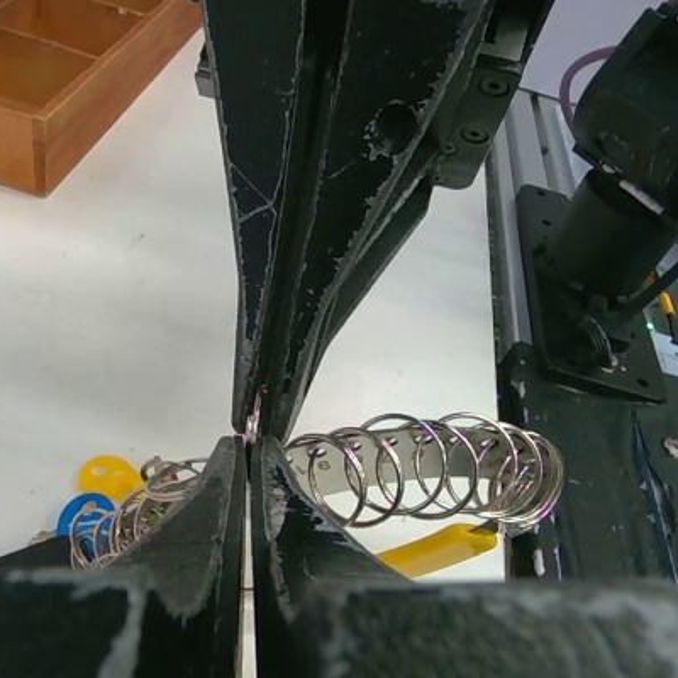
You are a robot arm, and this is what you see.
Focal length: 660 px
Q: how much further does the gripper need to advance to be level with the wooden tray near <77, 19>
Measure in inches.
A: 16.2 inches
